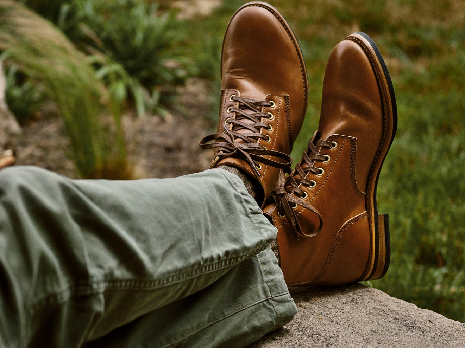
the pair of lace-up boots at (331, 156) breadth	22 centimetres.
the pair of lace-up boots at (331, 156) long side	35 centimetres.
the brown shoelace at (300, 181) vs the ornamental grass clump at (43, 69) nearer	The brown shoelace.
